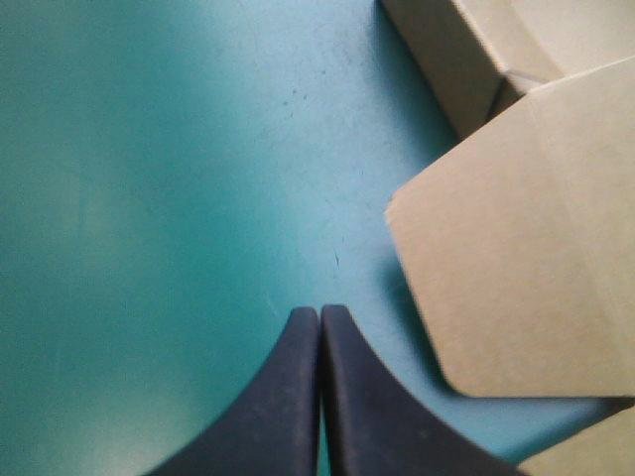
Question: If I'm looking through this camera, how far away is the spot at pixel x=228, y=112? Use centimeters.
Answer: Close to 39 centimeters.

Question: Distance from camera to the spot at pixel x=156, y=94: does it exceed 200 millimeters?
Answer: Yes

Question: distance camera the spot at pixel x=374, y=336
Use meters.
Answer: That's 0.32 meters.

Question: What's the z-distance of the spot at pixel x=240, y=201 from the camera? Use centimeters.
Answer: That's 36 centimeters.

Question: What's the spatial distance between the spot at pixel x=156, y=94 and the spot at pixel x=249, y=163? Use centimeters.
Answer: 10 centimeters or so.

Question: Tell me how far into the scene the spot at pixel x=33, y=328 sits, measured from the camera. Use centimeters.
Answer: It's 34 centimeters away.

